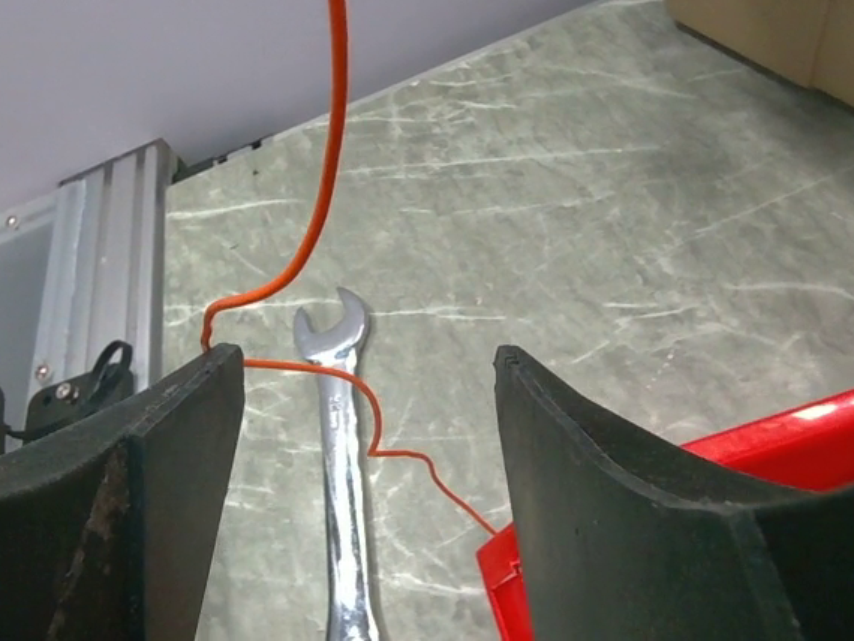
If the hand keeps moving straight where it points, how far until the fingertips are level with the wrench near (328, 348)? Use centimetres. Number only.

11.6

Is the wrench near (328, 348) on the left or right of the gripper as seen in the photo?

left

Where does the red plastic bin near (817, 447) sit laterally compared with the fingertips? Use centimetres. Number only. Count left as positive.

-13.3

